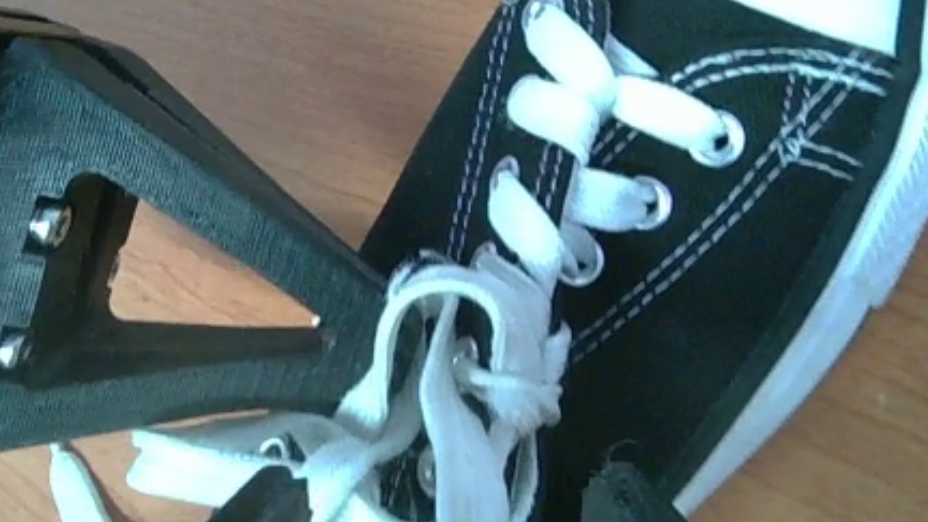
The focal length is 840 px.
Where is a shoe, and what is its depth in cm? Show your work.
Location: (664, 190)
Edge pixels: (435, 115), (795, 408)
Span in pixels = sqrt((795 - 435)^2 + (408 - 115)^2) = 464 px
True span ≈ 8.7 cm
Depth = focal length * true span / span in pixels = 840 * 8.7 / 464 = 15.7 cm
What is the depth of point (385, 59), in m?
0.225
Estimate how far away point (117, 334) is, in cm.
15.3
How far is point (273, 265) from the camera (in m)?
0.137
